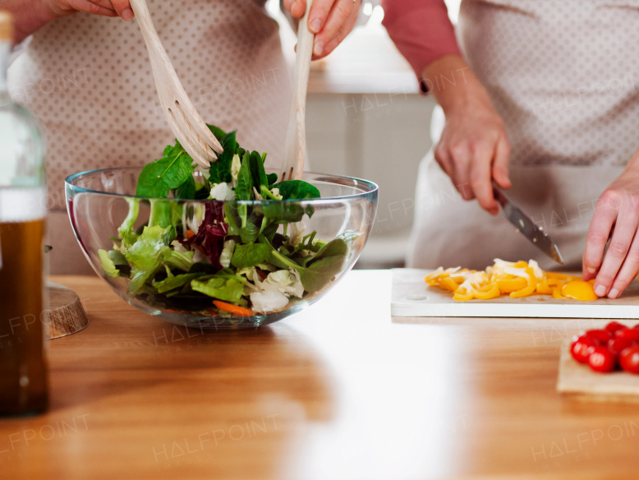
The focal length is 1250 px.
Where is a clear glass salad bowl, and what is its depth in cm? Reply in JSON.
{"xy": [316, 216], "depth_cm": 96.3}
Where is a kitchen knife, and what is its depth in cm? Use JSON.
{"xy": [526, 225], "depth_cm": 124.1}
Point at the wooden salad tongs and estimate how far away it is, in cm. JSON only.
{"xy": [155, 48], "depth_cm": 98.4}
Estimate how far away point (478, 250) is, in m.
1.490
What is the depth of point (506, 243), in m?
1.477
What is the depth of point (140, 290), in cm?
96.1
